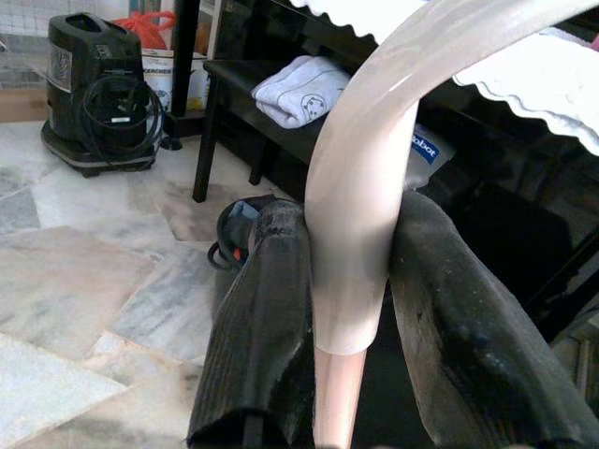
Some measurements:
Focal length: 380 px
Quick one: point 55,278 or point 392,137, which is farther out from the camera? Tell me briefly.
Point 55,278 is deeper.
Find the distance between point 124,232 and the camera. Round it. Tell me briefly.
The depth is 39 inches.
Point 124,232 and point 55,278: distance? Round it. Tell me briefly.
~8 inches
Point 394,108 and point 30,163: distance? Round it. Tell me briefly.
I get 52 inches.
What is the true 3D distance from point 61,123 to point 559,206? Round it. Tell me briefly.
Roughly 52 inches in a straight line.
